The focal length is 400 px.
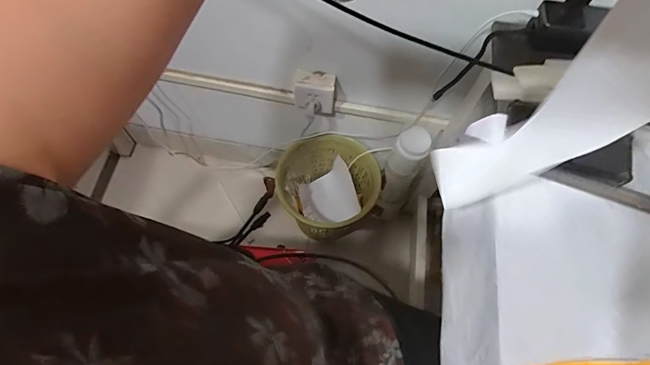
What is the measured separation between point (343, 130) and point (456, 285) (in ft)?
1.952

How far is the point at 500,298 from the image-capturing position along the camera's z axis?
473 mm

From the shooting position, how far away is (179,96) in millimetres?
1111

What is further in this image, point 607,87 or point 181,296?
point 607,87

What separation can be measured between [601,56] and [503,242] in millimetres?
244

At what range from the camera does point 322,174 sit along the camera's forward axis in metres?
1.233

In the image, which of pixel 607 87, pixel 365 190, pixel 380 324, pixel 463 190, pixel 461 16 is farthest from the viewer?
pixel 365 190

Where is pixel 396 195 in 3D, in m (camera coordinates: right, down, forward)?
(0.201, 0.037, 1.125)

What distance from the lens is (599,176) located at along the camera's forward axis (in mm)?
521

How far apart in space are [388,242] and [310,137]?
0.433 meters

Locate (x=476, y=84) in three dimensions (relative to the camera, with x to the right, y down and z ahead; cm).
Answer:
(27.4, -17.7, 72.5)

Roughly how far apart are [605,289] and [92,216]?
54.5 centimetres

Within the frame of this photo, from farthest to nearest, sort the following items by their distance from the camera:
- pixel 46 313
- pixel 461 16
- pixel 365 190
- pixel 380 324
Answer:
1. pixel 365 190
2. pixel 461 16
3. pixel 380 324
4. pixel 46 313

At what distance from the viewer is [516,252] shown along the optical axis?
1.621ft

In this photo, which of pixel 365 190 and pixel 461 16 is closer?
pixel 461 16

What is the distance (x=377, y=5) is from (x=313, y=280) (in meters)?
0.457

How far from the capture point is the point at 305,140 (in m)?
1.058

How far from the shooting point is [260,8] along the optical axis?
73.1 cm

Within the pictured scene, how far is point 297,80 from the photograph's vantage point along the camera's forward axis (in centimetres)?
85.4

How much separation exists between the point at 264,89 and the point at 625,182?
718 mm

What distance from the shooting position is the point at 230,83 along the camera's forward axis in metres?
0.937

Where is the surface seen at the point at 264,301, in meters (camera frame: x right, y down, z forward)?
(-0.040, 0.078, 0.263)

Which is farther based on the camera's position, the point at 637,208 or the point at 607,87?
the point at 637,208
